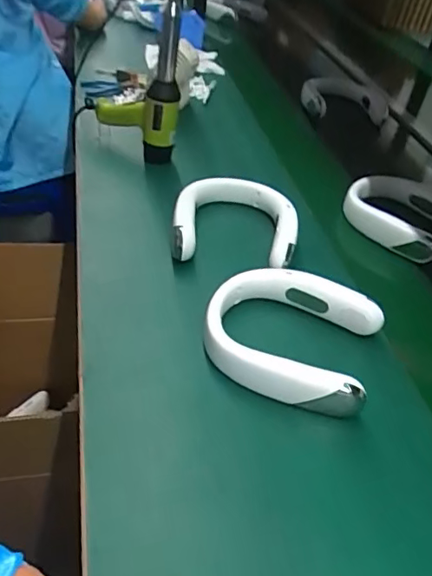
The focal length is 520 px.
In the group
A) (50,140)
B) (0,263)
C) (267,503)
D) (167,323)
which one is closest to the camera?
(267,503)

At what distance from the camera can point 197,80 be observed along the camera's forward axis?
1.052 meters

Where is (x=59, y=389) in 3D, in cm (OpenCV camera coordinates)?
(-35.8, 23.2, 119.5)

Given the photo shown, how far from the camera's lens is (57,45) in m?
1.327

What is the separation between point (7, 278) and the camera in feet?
3.228

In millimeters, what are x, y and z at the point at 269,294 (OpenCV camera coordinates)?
(70, 9, 672)

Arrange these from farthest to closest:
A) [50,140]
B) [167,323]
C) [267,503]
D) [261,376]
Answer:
[50,140], [167,323], [261,376], [267,503]

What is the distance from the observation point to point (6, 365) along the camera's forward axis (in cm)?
114.3

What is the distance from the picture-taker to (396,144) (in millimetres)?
1730

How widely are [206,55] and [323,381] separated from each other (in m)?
0.828

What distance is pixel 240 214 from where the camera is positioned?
816 mm

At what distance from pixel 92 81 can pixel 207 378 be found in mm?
672

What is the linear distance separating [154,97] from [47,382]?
0.712m

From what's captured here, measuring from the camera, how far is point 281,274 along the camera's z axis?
0.665 meters

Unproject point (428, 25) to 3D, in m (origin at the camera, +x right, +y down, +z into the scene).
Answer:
(0.637, -0.785, 1.515)

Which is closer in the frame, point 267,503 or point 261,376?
point 267,503

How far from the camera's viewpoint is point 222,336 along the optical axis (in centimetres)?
57.8

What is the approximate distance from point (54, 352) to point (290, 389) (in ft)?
2.382

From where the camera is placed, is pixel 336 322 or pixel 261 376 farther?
pixel 336 322

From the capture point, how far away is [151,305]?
0.647 m

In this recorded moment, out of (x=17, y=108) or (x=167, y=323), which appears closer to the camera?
(x=167, y=323)

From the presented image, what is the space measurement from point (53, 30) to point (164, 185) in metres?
0.626

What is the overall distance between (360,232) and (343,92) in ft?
1.630
